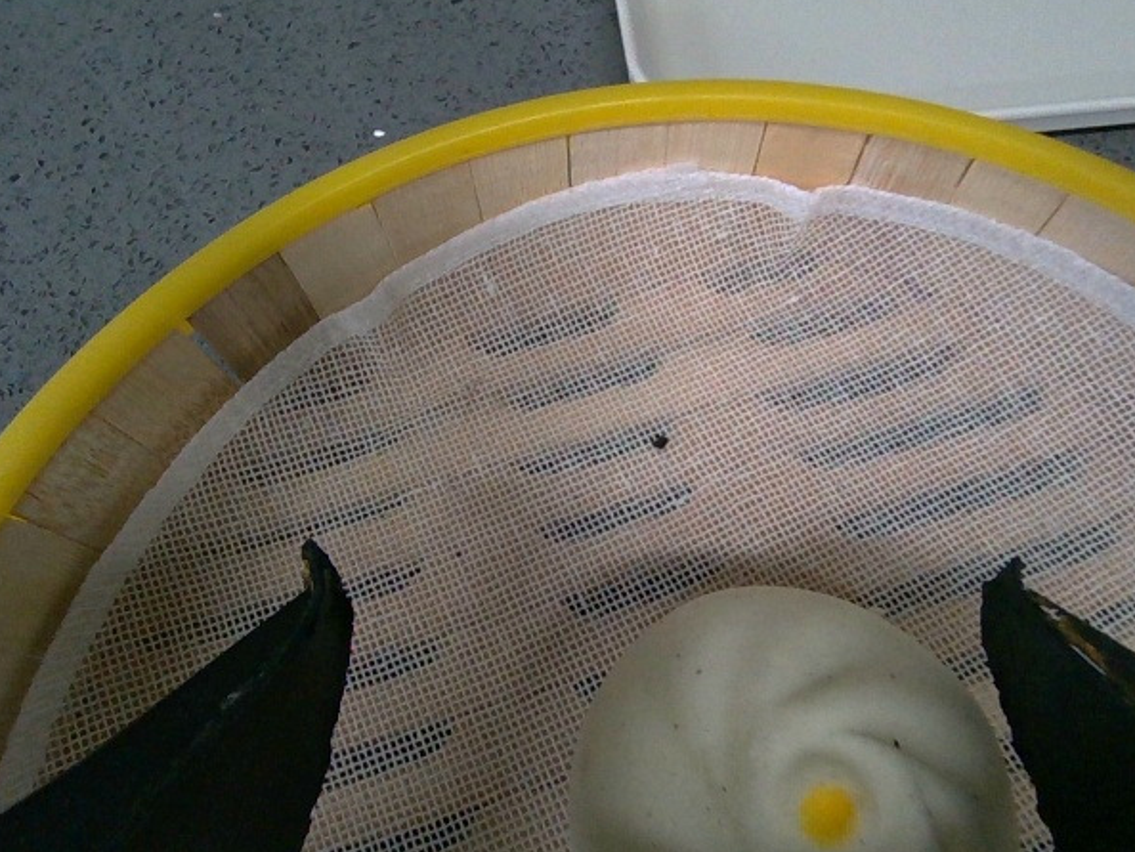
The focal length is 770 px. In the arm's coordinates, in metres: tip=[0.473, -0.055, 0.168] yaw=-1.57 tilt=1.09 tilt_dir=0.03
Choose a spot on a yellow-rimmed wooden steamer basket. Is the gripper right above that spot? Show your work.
Yellow-rimmed wooden steamer basket: pixel (90, 446)
Spot straight below the gripper: (656, 604)
Gap right in the picture: about -0.083 m
Gap up in the picture: about 0.022 m
Picture right, in the arm's axes = (cos(yaw), sin(yaw)) = (cos(-1.57), sin(-1.57)) = (0.001, -1.000)
Picture up, in the arm's axes = (-sin(yaw), cos(yaw)) = (1.000, 0.001)
Move = gap right * picture right + gap up * picture up = -0.083 * (0.001, -1.000) + 0.022 * (1.000, 0.001) = (0.022, 0.083) m
Target = tip + move = (0.473, -0.055) + (0.022, 0.083) = (0.495, 0.028) m
Length of the move = sqrt(0.022^2 + 0.083^2) = 0.086 m
Lined up (within 0.02 m)? 0.086 >= 0.02, so no
